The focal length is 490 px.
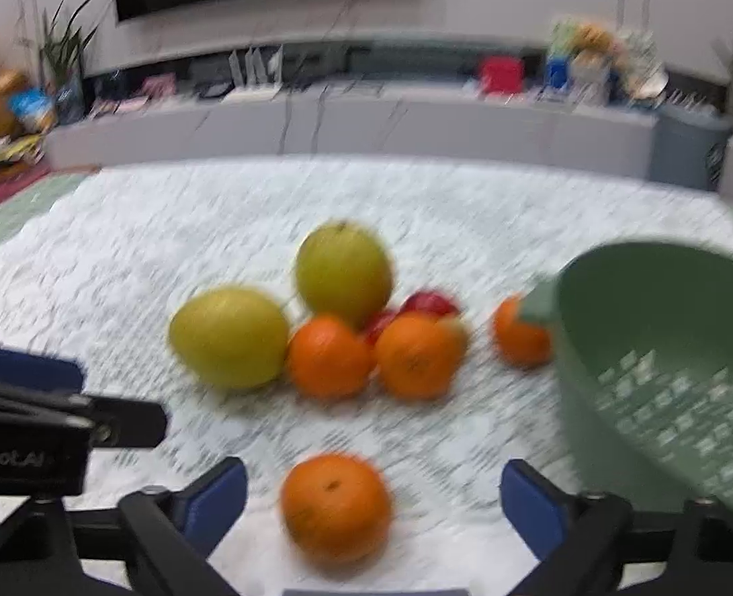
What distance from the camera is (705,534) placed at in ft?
0.231

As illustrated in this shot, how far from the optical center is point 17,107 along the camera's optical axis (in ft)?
5.869

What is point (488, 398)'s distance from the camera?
27.2 cm

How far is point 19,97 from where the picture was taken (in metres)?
1.788

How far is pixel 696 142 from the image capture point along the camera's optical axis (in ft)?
3.881

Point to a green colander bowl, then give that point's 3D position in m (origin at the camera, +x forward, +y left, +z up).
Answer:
[719, 379], at (0.258, -0.223, -0.046)

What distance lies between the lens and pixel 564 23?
4.908 ft

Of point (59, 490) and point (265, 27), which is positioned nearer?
point (59, 490)

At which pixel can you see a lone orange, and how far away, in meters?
(334, 517), 0.176 meters

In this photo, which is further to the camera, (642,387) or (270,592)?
(642,387)

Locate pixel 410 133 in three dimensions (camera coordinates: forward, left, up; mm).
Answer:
(1590, -140, 541)

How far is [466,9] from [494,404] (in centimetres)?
170.7

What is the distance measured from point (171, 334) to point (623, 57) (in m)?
1.805

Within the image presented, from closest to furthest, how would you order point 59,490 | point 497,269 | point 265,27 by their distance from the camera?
1. point 59,490
2. point 497,269
3. point 265,27

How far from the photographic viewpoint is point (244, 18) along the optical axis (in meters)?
1.679

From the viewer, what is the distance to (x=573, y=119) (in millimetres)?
1450

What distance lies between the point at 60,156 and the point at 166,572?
7.599 feet

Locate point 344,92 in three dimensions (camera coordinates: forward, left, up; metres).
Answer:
(1.622, 0.077, 0.704)

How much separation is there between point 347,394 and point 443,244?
196 mm
